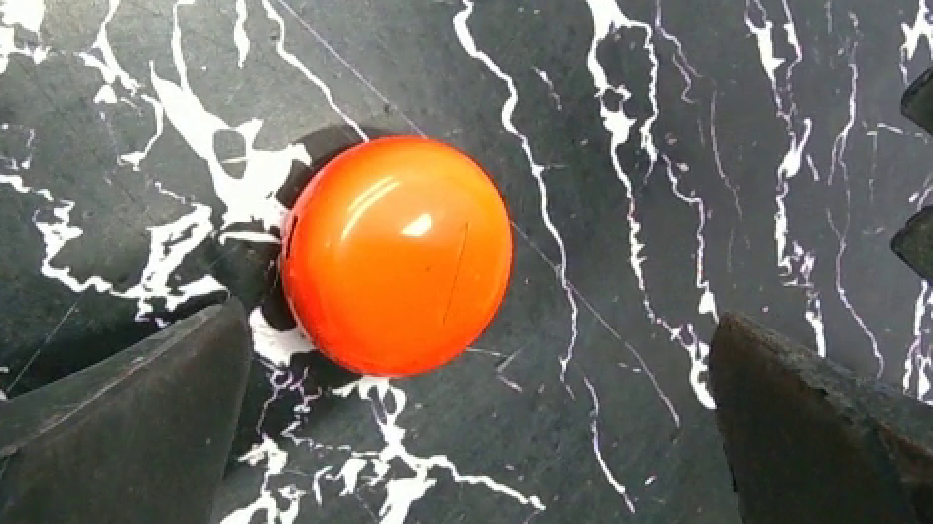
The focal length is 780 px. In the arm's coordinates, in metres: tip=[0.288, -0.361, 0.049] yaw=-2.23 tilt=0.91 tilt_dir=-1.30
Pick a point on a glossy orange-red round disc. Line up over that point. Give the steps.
Glossy orange-red round disc: pixel (399, 231)
Where the gripper would land: (443, 313)
Gap right in the image ≈ -0.010 m
Gap up in the image ≈ 0.018 m
Image right, in the arm's axes = (cos(yaw), sin(yaw)) = (cos(-2.23), sin(-2.23)) = (-0.612, -0.790)
Image up, in the arm's axes = (-sin(yaw), cos(yaw)) = (0.790, -0.612)
Move = gap right × image right + gap up × image up = -0.010 × (-0.612, -0.790) + 0.018 × (0.790, -0.612) = (0.020, -0.003) m
Goal = tip + move = (0.288, -0.361) + (0.020, -0.003) = (0.308, -0.364) m
Length of the move = √(0.020² + (-0.003)²) = 0.02022 m
Lined up to begin with (within 0.02 m)? 0.02022 ≥ 0.02, so no
